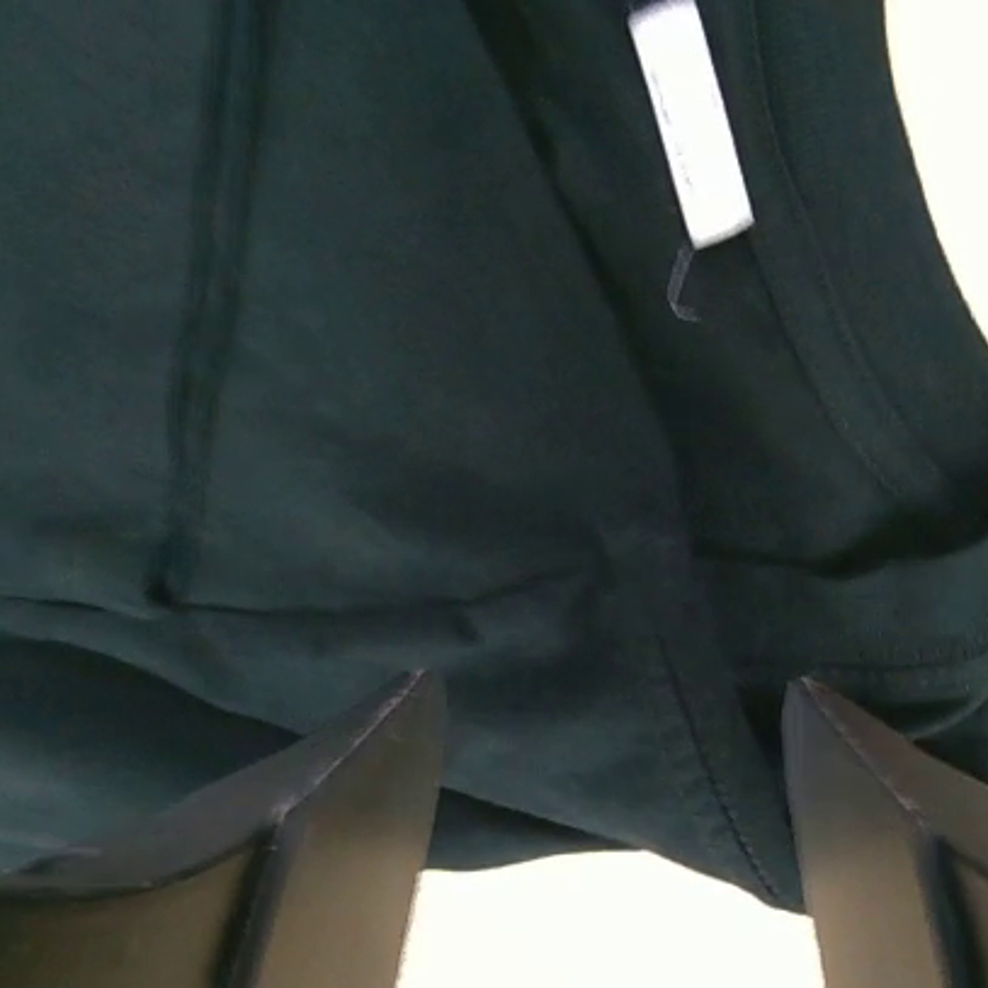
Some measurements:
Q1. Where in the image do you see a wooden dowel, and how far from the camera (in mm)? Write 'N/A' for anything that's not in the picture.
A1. N/A

